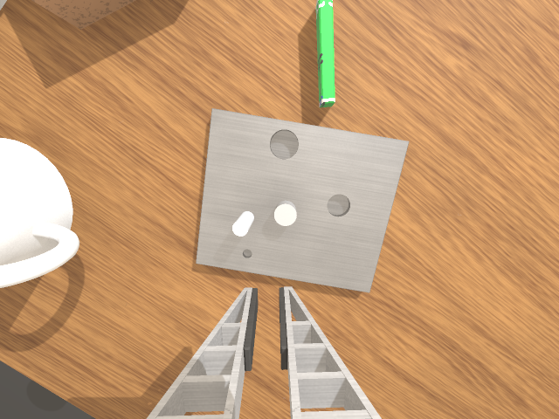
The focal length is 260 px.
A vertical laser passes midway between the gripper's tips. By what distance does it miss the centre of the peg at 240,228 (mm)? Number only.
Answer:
25
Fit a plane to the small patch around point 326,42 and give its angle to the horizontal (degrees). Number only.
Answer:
1
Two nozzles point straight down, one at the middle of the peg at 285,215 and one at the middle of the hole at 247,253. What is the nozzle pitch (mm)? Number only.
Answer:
40
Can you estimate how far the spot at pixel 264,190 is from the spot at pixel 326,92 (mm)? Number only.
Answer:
69
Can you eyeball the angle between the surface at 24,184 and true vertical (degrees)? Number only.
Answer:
0
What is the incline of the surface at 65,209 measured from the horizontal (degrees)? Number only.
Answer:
90
